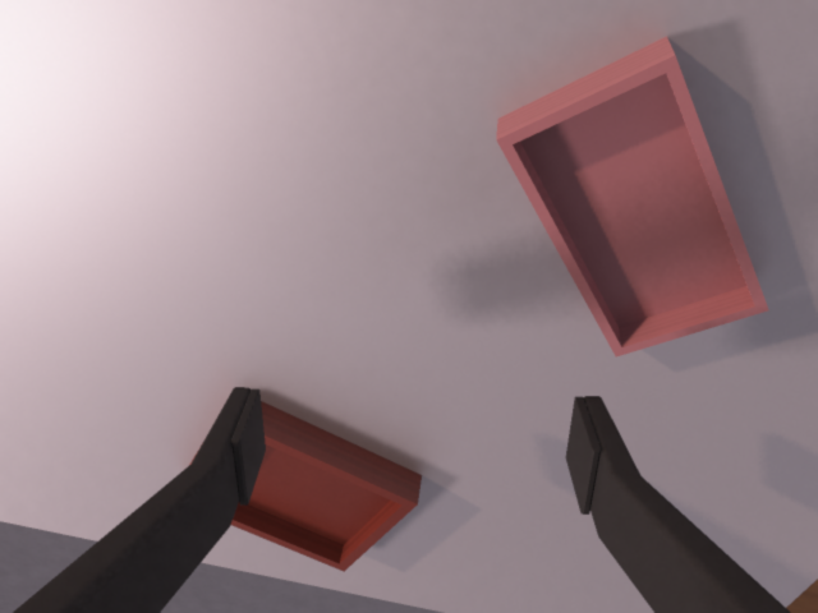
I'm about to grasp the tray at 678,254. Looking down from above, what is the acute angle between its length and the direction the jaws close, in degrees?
58
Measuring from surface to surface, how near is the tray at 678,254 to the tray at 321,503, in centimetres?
8.9
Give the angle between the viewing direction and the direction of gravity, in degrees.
40
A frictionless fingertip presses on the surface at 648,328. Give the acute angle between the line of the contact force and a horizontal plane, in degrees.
0
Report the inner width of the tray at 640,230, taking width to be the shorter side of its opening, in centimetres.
3.2
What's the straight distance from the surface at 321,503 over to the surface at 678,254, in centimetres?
15.3
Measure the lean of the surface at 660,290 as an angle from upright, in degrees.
90
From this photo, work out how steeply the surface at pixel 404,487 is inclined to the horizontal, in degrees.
90
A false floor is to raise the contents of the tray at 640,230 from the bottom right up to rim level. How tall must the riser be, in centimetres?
0.8
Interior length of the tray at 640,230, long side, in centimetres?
6.3
